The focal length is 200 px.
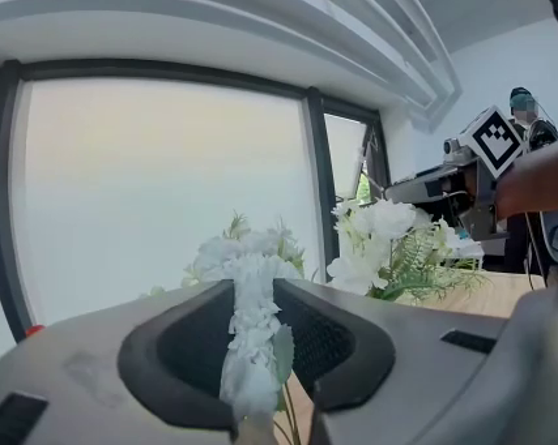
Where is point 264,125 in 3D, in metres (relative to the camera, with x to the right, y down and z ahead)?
(-0.071, -0.546, 1.027)

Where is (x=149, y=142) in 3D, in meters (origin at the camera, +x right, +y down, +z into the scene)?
(-0.555, -0.332, 0.688)

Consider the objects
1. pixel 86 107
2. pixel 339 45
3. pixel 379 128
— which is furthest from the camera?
pixel 379 128

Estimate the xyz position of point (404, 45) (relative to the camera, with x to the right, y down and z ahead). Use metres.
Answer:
(0.889, -1.099, 0.891)

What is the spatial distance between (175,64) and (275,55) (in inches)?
18.57

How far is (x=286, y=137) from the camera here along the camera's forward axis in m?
1.13

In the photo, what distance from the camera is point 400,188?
24.7cm

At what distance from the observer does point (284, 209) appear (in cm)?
115.0

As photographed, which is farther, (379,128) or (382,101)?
(379,128)

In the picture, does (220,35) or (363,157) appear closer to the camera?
(220,35)

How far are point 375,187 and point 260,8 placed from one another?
167.8 cm

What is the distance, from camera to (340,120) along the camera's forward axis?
4.864 feet

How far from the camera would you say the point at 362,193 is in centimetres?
191.2

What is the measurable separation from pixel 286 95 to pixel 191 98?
60.7 cm

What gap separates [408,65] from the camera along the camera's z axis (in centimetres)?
117.6

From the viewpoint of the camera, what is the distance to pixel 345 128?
155.1cm

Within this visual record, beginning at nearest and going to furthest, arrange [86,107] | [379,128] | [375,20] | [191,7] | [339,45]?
[191,7]
[86,107]
[375,20]
[339,45]
[379,128]

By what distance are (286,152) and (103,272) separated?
112.6 centimetres

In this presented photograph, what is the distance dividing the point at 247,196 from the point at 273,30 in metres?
0.81

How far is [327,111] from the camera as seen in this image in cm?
127.2

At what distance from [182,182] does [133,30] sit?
0.65 meters

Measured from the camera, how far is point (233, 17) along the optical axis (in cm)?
50.0

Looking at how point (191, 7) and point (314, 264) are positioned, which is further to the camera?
point (314, 264)
